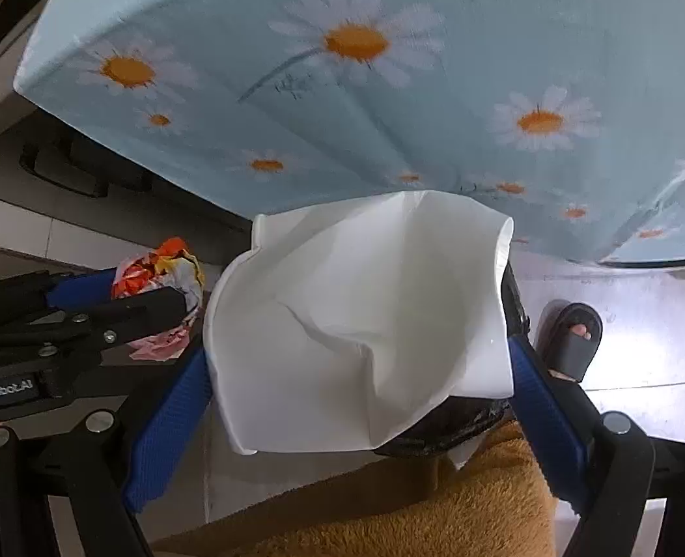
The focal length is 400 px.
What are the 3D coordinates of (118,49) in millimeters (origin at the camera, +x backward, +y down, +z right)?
(-127, -92, -95)

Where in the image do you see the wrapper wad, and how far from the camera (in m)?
(153, 271), 0.178 m

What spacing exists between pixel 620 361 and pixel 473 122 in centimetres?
83.2

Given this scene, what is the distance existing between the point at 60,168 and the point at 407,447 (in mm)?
440

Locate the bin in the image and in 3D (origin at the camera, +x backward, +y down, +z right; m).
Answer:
(446,421), at (-0.381, 0.148, 0.104)

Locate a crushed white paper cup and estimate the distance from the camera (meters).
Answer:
(361, 320), 0.104 meters

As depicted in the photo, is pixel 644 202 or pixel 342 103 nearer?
pixel 342 103

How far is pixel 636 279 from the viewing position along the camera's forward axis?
0.732 m

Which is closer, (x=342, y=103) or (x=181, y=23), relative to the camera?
(x=181, y=23)

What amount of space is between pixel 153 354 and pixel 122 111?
131 millimetres

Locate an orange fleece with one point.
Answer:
(413, 535)

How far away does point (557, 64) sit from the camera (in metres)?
0.118

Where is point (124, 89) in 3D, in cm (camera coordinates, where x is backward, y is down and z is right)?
(-16.0, -9.0, -10.9)

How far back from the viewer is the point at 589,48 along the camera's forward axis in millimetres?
103

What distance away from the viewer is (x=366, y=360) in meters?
0.100

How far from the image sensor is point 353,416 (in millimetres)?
103

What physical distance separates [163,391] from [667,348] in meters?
0.993

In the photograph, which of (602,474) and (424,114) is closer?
(602,474)

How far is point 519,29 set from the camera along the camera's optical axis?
10.4 cm

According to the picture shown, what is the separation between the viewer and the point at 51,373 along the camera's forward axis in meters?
0.100

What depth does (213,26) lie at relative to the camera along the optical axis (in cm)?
11.8
